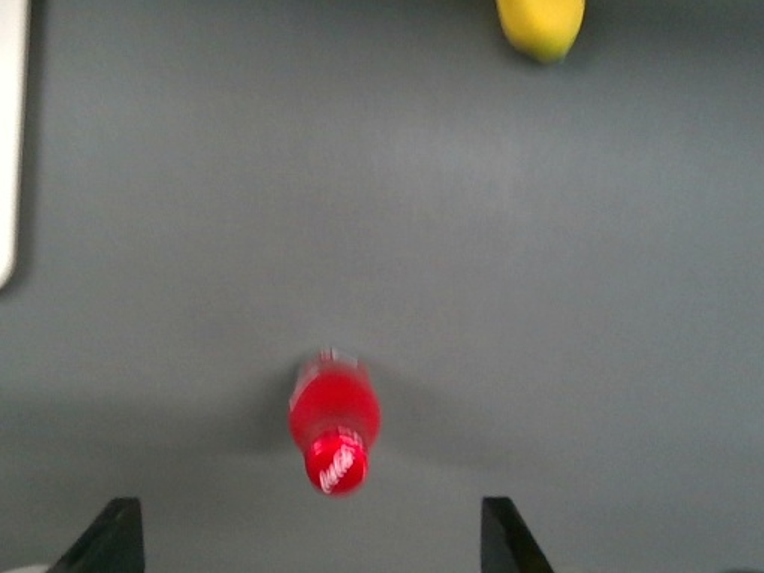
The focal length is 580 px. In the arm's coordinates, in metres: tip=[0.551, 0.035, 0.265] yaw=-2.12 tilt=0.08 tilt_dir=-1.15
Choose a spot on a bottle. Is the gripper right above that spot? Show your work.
Bottle: at (332, 406)
Spot straight below the gripper: (312, 390)
Error right in the image ≈ 0.011 m
Error up in the image ≈ -0.005 m
Image right, in the arm's axes = (cos(yaw), sin(yaw)) = (cos(-2.12), sin(-2.12)) = (-0.522, -0.853)
Image up, in the arm's axes = (-sin(yaw), cos(yaw)) = (0.853, -0.522)
Move = error right × image right + error up × image up = 0.011 × (-0.522, -0.853) + (-0.005) × (0.853, -0.522) = (-0.010, -0.007) m
New position = tip + move = (0.551, 0.035) + (-0.010, -0.007) = (0.541, 0.028) m
Length of the move = √((-0.010)² + (-0.007)²) = 0.012 m
Lined up (within 0.02 m)? 0.012 < 0.02, so yes
